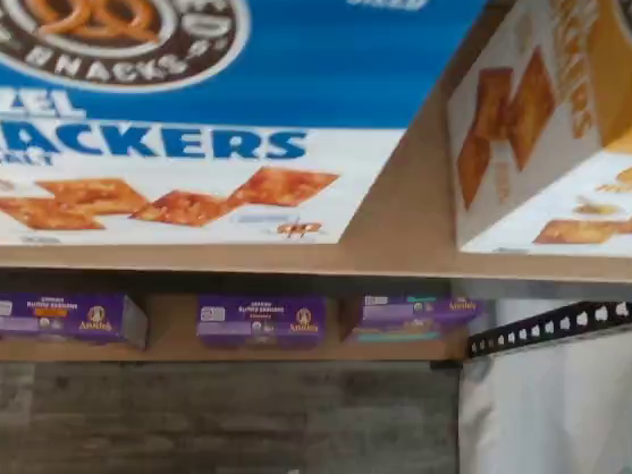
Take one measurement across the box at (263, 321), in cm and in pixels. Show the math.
Actual span ≈ 13.5 cm
Edge pixels: (199, 320), (325, 323)
Span in pixels = √((325 − 199)² + (323 − 320)²) = 126 px
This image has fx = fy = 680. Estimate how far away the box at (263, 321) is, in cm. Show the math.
Depth = focal length × actual span ÷ span in pixels = 680 × 13.5 ÷ 126 = 72.9 cm
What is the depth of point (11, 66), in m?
0.14
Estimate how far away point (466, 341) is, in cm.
97.6
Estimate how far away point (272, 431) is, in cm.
97.3
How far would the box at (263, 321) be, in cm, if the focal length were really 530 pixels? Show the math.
Depth = focal length × actual span ÷ span in pixels = 530 × 13.5 ÷ 126 = 56.8 cm
